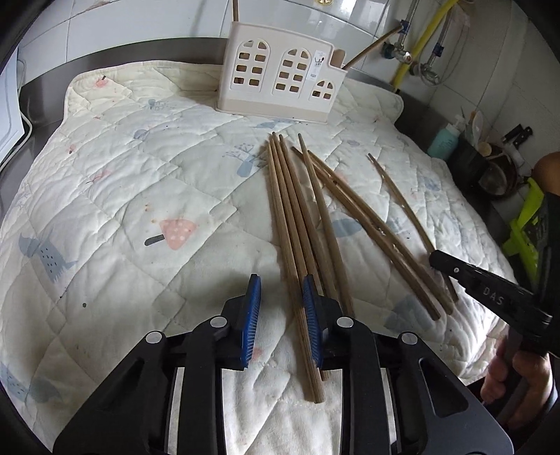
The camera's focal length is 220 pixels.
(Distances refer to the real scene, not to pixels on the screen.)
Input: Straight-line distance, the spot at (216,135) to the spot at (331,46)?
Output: 8 in
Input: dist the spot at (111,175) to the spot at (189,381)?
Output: 8 in
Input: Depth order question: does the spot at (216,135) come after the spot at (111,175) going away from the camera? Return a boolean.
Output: true
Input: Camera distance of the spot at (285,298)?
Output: 5 in
